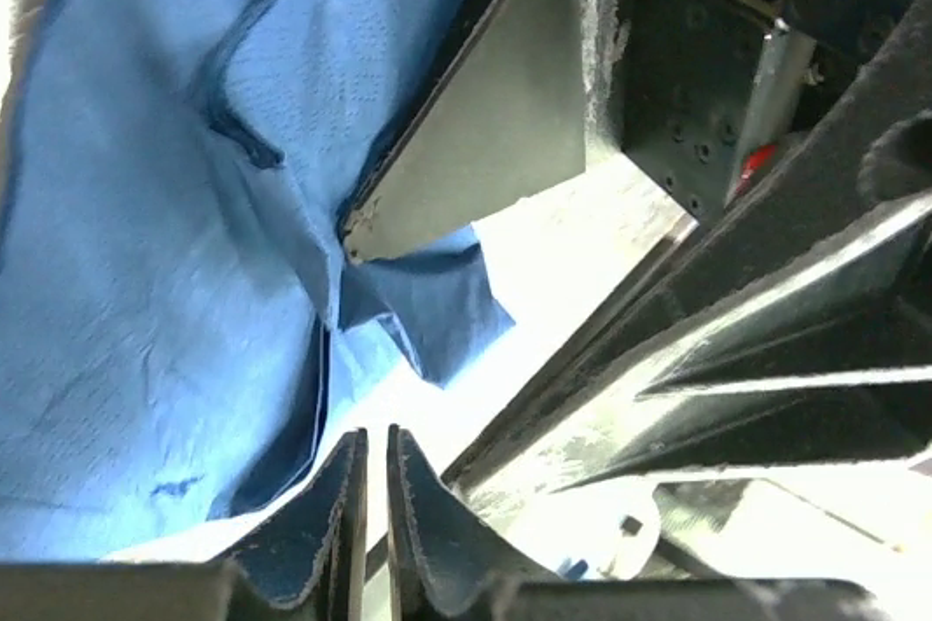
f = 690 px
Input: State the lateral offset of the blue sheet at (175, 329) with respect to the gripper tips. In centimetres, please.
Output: For the fingers to line up with the blue sheet at (175, 329), the hand should shift 4.2 centimetres left.
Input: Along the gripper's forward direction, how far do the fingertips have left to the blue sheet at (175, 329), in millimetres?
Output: Along the tool axis, the blue sheet at (175, 329) sits beyond the tool tip by 16 millimetres.
